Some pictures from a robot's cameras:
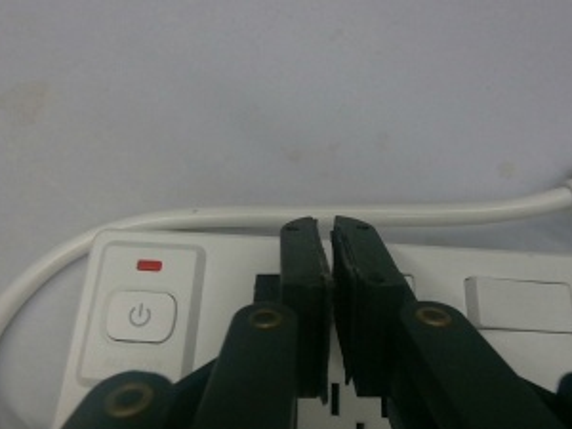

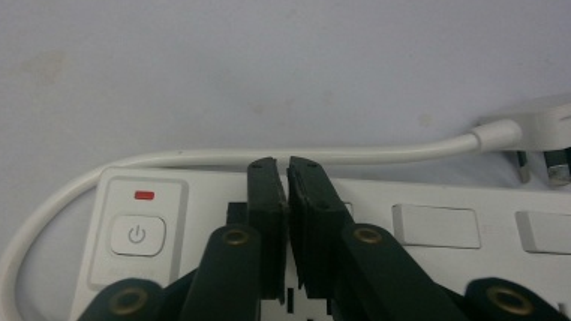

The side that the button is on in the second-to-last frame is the left.
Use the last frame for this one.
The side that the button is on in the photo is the left.
